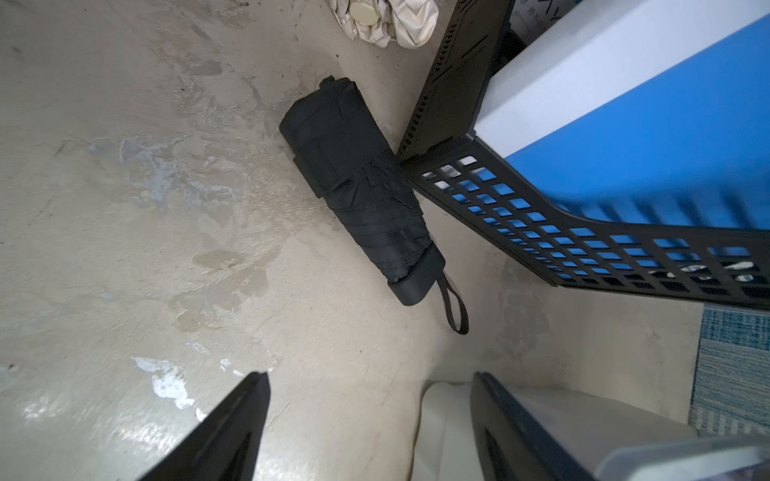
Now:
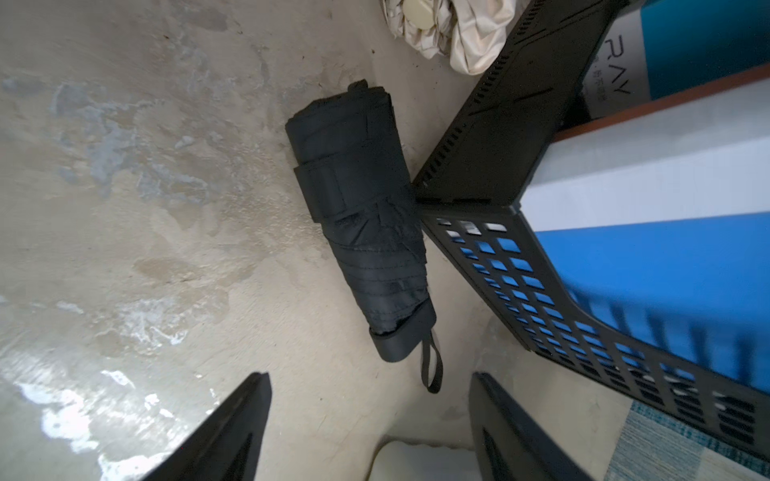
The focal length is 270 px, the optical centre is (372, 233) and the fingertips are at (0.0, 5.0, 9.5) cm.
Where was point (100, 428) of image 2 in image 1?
[193, 388]
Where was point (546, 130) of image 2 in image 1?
[486, 68]
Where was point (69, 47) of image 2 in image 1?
[123, 114]
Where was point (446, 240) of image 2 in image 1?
[438, 193]
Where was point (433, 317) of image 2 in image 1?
[442, 260]
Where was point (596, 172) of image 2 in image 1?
[528, 84]
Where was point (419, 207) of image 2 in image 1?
[404, 169]
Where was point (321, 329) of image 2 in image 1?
[347, 291]
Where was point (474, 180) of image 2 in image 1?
[440, 129]
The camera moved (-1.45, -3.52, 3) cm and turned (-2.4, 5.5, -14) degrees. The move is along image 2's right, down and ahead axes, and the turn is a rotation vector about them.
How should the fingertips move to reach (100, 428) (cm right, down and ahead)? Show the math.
Match in image 1: (193, 388)
Lens distortion: small
With the camera's turn undone = (193, 388) rotated by (2.4, -5.5, 14) degrees = (124, 331)
Shift in y = 331 - 428 = -97 px
Pixels from centre = 331 - 233 = 98 px
Depth = (focal length * move down - pixels from centre * move ahead) / shift = (270 * (-3.52) - 98 * 3) / (-97) = (-950.4 - 294) / (-97) = -1244.4 / (-97) = 12.8 cm
Right of the camera ≈ -12.9 cm
Down from the camera ≈ 8.7 cm
Offset = (right, down, depth) - fingertips = (-12.9, 8.7, 12.8) - (0.0, 5.0, 9.5) = (-12.9, 3.7, 3.3) cm
Would the fingertips close on that exact spot? no
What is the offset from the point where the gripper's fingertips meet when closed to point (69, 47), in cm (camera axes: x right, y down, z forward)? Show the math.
Match in image 1: (123, 114)
Lens distortion: small
With the camera's turn undone = (123, 114) rotated by (2.4, -5.5, 14) degrees = (107, 20)
Shift in x = 107 - 69 = 38 px
Pixels from centre = 107 - 372 = -265 px
Depth = (focal length * move right - pixels from centre * move ahead) / shift = (270 * (-1.45) - (-265) * 3) / 38 = (-391.5 - (-795)) / 38 = 403.5 / 38 = 10.6 cm
Right of the camera ≈ -12.0 cm
Down from the camera ≈ -6.9 cm
Offset = (right, down, depth) - fingertips = (-12.0, -6.9, 10.6) - (0.0, 5.0, 9.5) = (-12.0, -11.9, 1.1) cm
Would the fingertips close on that exact spot? no
